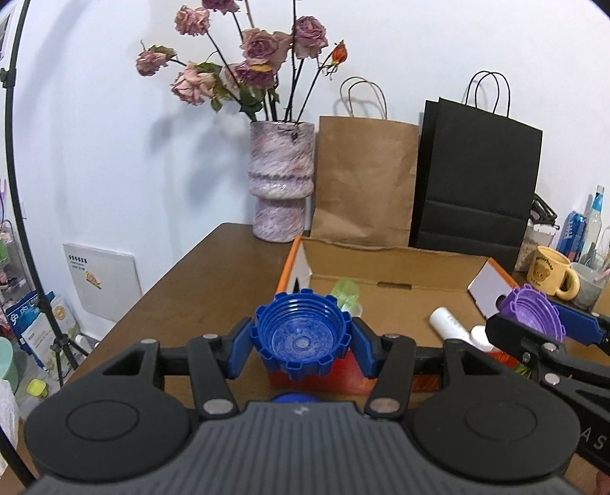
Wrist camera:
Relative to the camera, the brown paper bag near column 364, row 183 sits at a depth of 54 centimeters.
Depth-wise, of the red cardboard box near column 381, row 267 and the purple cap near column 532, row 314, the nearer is the purple cap.
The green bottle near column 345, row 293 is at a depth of 31 centimeters.
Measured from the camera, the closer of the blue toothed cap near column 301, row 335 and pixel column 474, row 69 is the blue toothed cap near column 301, row 335.
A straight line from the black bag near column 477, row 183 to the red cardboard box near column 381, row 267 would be 26 centimeters long.
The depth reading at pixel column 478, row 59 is 43 centimeters.
